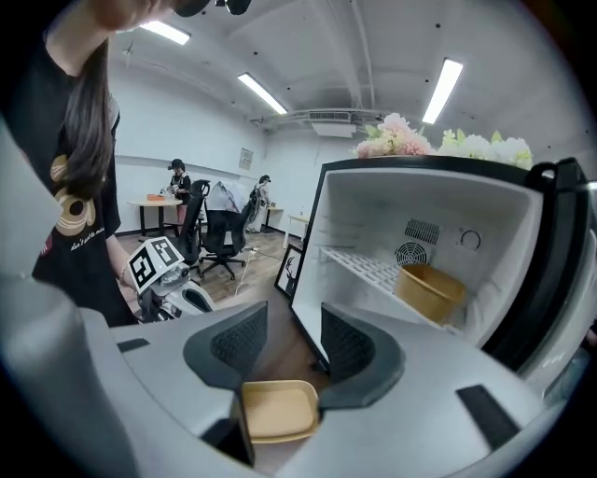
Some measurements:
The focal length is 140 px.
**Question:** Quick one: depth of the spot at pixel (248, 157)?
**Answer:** The camera is 374.1 centimetres from the spot at pixel (248, 157).

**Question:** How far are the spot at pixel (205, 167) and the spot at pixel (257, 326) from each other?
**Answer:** The distance is about 383.7 centimetres.

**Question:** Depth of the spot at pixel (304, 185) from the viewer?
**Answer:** 372.4 centimetres.

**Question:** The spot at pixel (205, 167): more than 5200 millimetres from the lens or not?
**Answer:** no

